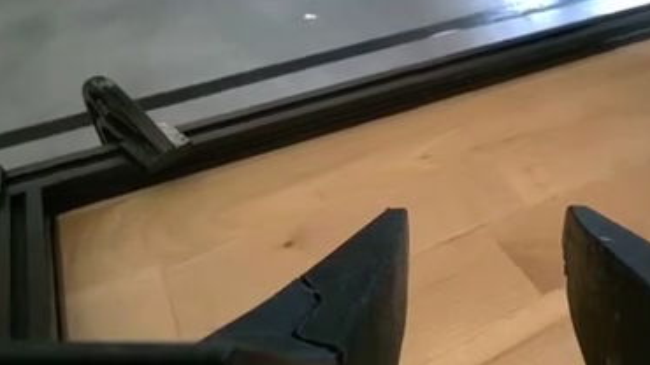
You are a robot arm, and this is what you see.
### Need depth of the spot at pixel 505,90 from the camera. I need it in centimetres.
36.2 cm

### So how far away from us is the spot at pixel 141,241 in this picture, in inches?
11.5 in

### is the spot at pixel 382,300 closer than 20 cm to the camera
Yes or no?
Yes

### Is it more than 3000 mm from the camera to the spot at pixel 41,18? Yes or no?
No

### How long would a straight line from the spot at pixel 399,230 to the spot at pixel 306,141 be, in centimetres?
24.3 cm

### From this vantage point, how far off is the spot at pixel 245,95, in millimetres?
1754 mm

